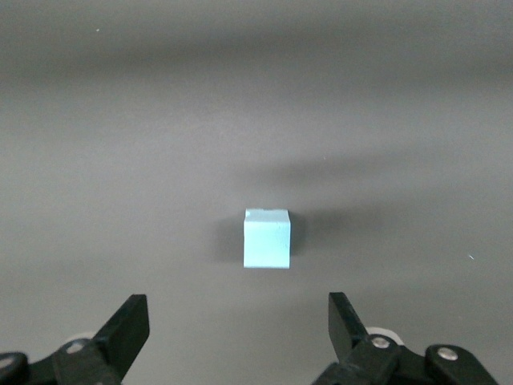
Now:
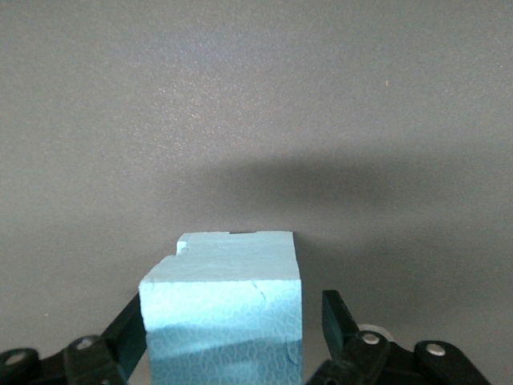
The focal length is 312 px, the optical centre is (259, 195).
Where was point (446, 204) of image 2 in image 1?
[344, 203]
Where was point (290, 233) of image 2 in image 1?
[286, 210]
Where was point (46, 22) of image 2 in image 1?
[203, 132]
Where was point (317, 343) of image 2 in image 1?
[296, 254]
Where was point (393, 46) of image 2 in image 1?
[327, 147]
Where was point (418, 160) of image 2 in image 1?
[335, 187]
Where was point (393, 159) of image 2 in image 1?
[326, 186]
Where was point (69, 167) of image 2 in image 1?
[206, 184]
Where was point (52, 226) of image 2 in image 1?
[197, 205]
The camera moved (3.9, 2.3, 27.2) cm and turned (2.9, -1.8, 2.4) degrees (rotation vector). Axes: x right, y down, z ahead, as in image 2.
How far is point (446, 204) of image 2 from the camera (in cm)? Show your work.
Same point in image 1: (344, 203)
Lens distortion: small
Without the rotation = (344, 203) rotated by (-2.9, 1.8, -2.4) degrees = (355, 215)
Shift in x = 355 - 446 = -91 px
Pixels from centre = 355 - 259 = 96 px
Depth = (focal length · move right - pixels from centre · move ahead) / shift = (312 · 3.9 - 96 · 27.2) / (-91) = (1216.8 - 2611.2) / (-91) = -1394.4 / (-91) = 15.3 cm
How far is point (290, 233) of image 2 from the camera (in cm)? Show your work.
Same point in image 1: (286, 210)
Lens distortion: small
Without the rotation = (286, 210) rotated by (-2.9, 1.8, -2.4) degrees = (297, 225)
Shift in y = 225 - 233 = -8 px, too small to triangulate
Estimated depth ≈ 15.8 cm
